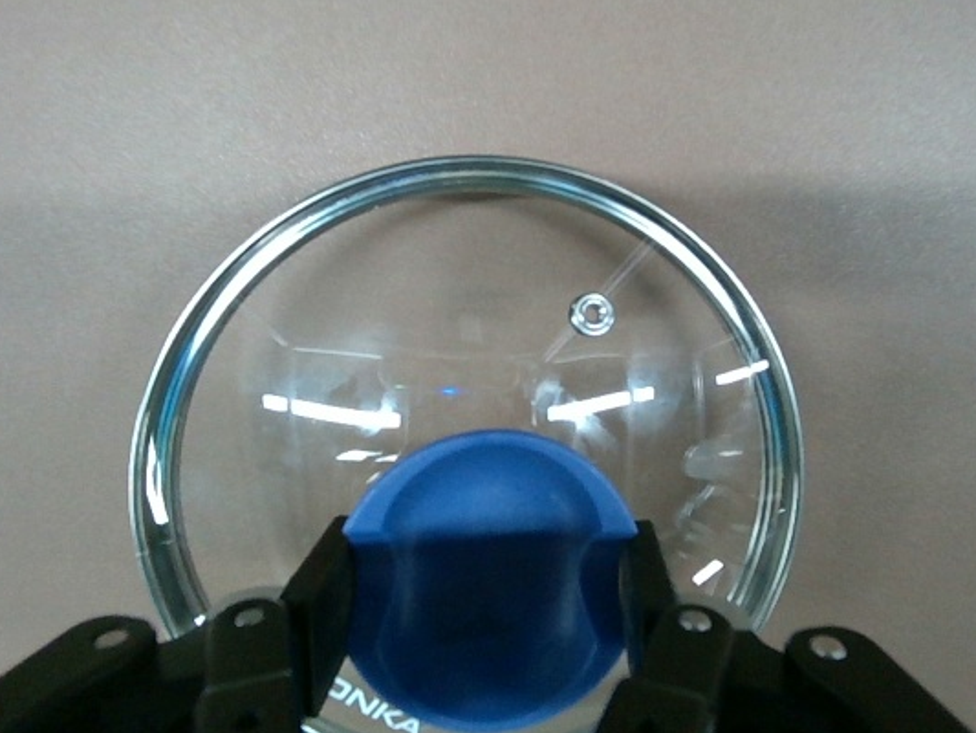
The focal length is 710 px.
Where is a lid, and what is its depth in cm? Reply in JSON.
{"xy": [434, 299], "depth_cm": 20.5}
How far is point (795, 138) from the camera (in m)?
0.208
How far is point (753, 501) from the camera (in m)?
0.212
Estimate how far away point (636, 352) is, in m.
0.206
